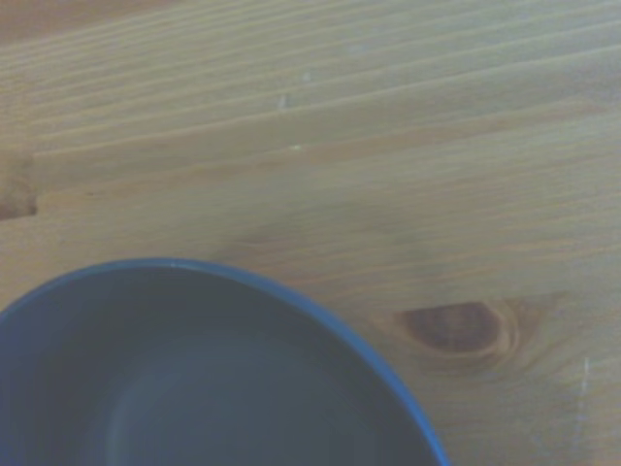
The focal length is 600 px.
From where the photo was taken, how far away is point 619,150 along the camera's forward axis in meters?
0.164

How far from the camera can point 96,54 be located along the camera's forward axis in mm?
192

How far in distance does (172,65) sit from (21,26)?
0.179 feet

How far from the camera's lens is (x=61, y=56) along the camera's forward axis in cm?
19.4

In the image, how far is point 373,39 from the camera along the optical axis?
17.8 cm

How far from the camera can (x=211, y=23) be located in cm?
18.7

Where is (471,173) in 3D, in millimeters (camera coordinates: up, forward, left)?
(18, 170, -46)

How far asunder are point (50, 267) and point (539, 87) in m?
0.156

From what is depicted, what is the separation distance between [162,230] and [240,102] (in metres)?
0.046

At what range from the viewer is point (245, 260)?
18.0 cm

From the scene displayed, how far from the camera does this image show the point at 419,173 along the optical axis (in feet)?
0.566

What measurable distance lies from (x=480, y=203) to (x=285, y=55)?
0.239ft

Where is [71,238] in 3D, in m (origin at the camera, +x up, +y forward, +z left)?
(-0.001, 0.189, 0.075)

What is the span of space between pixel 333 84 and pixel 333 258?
2.05 inches

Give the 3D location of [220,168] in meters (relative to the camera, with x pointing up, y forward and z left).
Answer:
(0.021, 0.183, 0.027)

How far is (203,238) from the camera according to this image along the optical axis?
0.598ft

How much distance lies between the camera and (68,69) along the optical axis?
19.4cm
